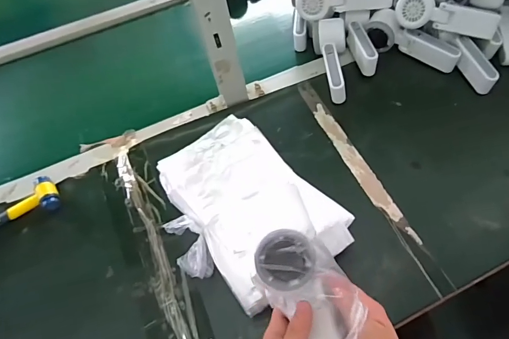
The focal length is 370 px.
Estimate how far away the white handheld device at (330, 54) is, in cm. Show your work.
Opposite edges: (328, 18), (335, 104)
Actual size ~ 14.7 cm
Size in the image = sqrt((335 - 328)**2 + (104 - 18)**2) = 86 px
Distance = focal length * actual size / size in the image = 370 * 14.7 / 86 = 63.2 cm
